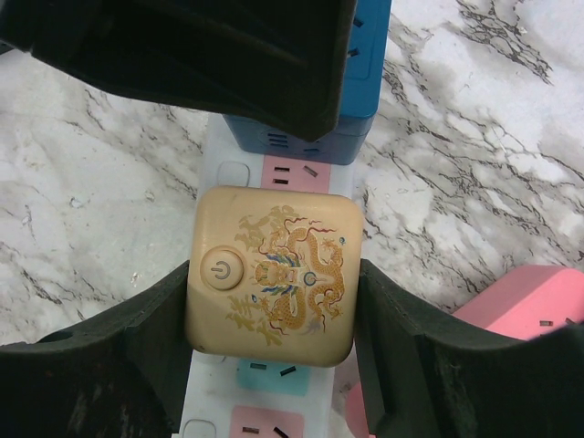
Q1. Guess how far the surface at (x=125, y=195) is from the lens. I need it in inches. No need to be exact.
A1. Depth: 8 inches.

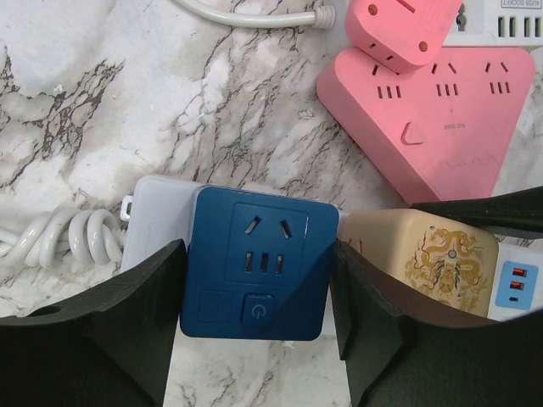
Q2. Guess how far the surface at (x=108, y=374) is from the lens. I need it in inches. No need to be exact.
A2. Depth: 3 inches.

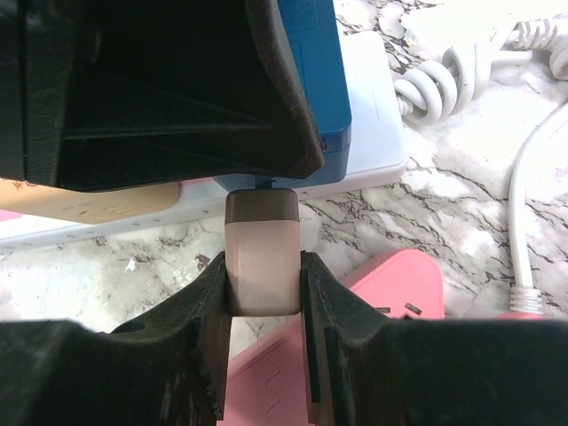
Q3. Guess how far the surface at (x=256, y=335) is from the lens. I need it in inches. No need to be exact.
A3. Depth: 8 inches.

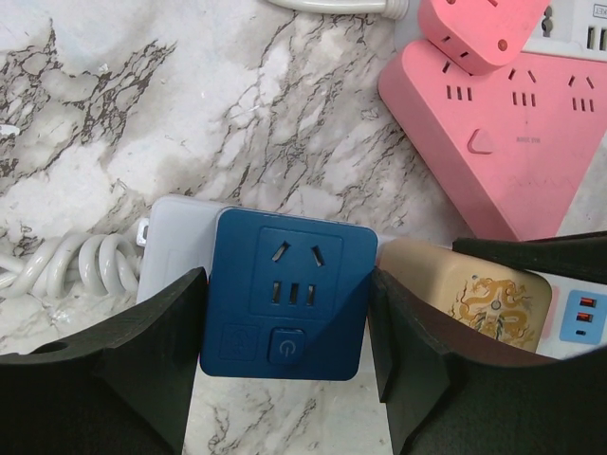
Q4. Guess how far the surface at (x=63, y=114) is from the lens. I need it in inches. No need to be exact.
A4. Depth: 7 inches.

